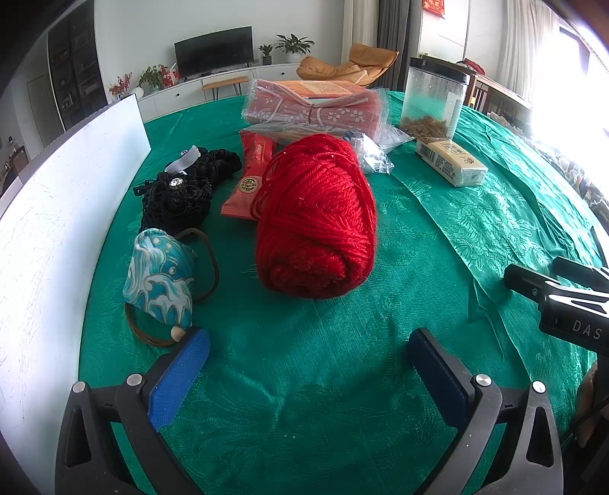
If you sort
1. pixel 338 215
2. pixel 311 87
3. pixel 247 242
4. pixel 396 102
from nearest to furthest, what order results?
1. pixel 338 215
2. pixel 247 242
3. pixel 311 87
4. pixel 396 102

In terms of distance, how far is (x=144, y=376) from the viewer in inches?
2.45

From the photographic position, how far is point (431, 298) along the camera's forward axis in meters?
0.123

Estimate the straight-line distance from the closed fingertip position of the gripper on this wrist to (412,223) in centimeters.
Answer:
10.5

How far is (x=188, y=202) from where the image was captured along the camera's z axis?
0.119 metres

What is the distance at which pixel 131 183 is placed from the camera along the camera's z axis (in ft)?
0.679

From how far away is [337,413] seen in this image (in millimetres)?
88

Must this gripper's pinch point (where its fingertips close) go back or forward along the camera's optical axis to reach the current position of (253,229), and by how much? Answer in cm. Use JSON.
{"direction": "forward", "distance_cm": 2.3}

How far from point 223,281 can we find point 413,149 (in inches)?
10.08

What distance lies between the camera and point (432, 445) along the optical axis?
0.073 m

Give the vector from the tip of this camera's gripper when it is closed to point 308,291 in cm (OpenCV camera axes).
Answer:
(0.1, -2.1, -2.4)

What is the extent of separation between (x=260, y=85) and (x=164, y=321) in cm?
28.8

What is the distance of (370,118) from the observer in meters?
0.191

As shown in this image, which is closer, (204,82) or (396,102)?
(396,102)

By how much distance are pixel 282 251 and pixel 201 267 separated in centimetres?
7.0

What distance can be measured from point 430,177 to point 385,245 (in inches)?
4.63

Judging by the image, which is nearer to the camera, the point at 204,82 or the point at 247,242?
the point at 247,242

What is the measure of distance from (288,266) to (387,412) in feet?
0.265

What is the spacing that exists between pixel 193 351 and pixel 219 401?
2.7 cm

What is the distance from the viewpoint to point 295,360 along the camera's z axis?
0.104 metres

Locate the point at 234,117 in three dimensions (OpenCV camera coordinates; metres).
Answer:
(-0.116, -0.227, 0.307)

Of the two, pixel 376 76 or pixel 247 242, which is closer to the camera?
pixel 247 242

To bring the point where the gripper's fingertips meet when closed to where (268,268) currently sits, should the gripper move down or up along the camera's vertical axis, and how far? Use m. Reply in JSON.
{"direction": "up", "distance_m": 0.032}

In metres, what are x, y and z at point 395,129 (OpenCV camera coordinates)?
(0.106, -0.161, 0.240)

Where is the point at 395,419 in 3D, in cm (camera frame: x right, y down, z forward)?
(4.0, 7.2, 8.4)

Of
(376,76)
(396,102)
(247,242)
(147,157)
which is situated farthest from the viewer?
(376,76)

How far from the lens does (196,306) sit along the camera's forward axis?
4.67 inches
